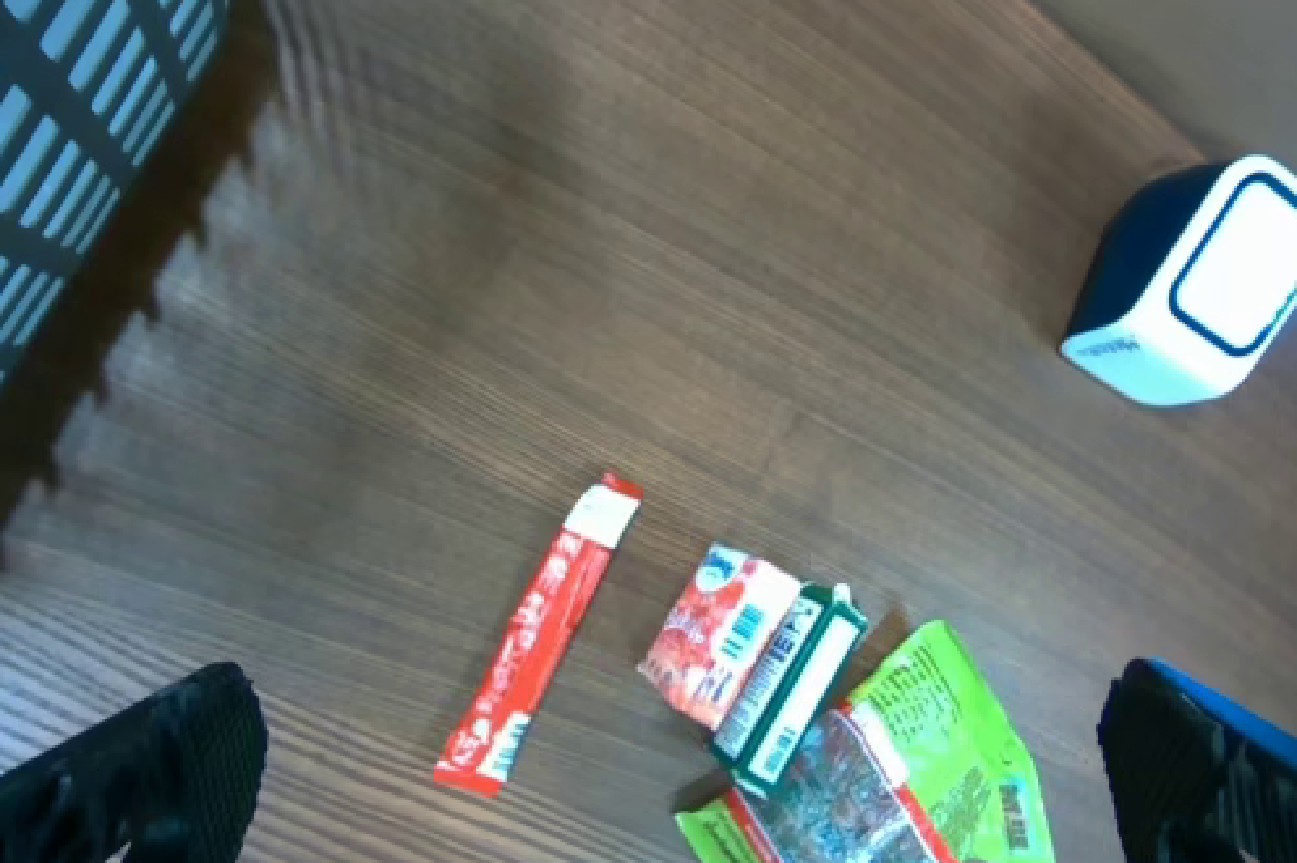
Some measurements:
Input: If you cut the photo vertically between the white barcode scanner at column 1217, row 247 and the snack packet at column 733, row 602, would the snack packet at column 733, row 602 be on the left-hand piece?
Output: Yes.
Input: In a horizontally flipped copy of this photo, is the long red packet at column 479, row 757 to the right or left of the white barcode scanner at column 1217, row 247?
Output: Right.
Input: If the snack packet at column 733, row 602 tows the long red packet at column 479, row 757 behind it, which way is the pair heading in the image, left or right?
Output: Right.
